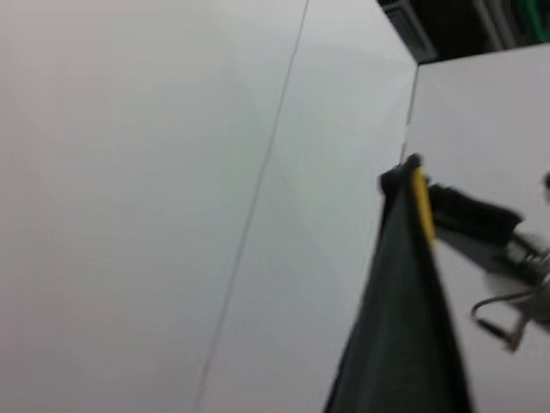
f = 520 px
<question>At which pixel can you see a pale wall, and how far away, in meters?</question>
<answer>[171, 173], 0.562m</answer>
